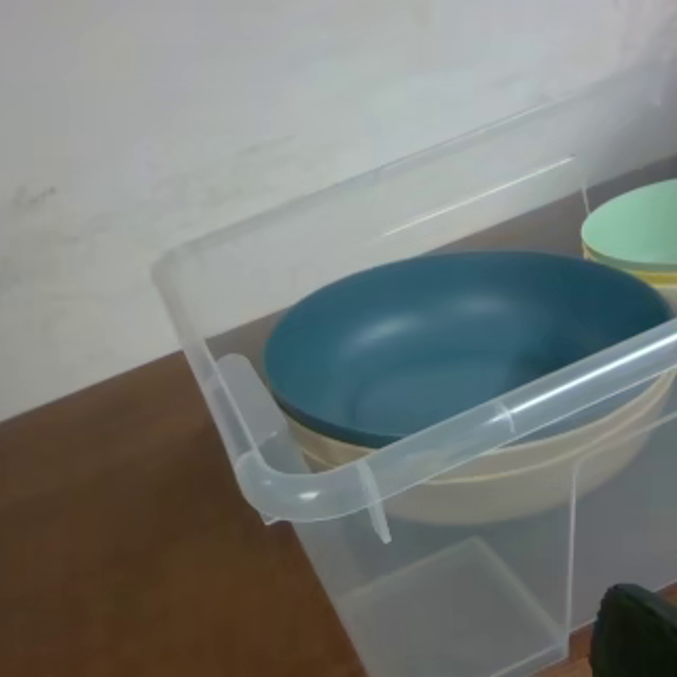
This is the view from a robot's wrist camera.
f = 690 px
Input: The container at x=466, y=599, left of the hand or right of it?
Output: right
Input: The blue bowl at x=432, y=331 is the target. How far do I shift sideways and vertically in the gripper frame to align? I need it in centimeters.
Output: right 10 / down 9
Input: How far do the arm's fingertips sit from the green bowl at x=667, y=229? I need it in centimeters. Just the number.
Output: 44
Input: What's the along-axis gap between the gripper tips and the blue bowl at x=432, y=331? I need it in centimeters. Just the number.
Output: 33
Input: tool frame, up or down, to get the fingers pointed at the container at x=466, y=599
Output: down
